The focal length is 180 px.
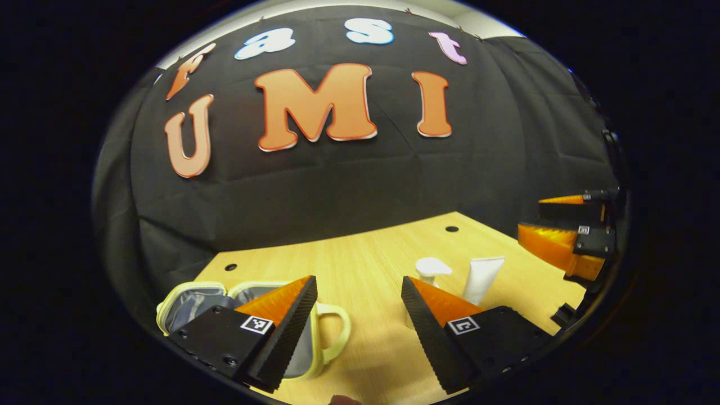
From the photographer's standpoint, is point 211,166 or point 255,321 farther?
point 211,166

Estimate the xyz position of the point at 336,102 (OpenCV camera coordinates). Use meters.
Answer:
(-0.073, -0.372, 0.481)

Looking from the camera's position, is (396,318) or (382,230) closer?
(396,318)

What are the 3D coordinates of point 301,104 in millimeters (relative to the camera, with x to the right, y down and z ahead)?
(-180, -356, 459)

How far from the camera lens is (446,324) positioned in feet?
0.208

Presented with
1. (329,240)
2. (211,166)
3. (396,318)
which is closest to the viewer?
(396,318)

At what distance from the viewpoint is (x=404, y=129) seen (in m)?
0.576

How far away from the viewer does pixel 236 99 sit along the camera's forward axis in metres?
0.387

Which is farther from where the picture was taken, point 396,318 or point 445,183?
point 445,183

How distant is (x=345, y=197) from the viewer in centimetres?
62.9

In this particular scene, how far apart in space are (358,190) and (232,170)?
457 millimetres

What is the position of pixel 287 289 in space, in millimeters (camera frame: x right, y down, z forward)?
(-52, 69, 111)

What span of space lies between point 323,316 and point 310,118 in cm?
61.1

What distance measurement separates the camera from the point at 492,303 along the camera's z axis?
0.268 metres

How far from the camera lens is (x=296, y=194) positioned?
59.3 centimetres

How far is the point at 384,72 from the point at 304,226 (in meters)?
0.706

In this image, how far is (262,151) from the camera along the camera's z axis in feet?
1.628

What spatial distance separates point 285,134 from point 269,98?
0.155 metres

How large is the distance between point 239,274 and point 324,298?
1.111ft

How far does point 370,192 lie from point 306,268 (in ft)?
1.214

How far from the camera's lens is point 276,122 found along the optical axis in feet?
1.528

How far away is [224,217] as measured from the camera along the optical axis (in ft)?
1.813

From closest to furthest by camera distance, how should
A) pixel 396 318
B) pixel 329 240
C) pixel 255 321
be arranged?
pixel 255 321 → pixel 396 318 → pixel 329 240
